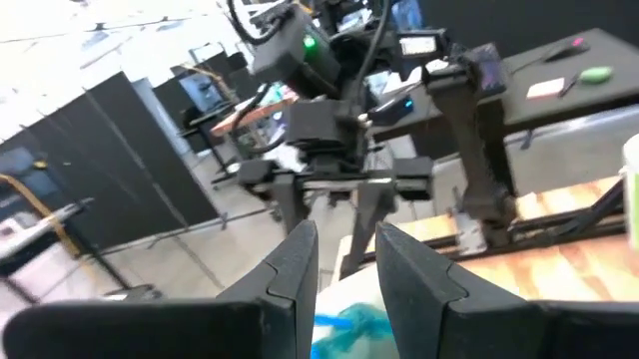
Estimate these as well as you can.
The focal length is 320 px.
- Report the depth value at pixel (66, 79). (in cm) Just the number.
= 339.7
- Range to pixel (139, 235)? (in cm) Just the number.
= 360.5
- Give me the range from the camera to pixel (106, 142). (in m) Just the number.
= 3.065
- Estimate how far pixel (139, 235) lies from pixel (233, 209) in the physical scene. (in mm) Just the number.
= 1077
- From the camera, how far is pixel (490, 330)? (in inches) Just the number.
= 1.9
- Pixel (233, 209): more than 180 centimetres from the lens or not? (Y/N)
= Y
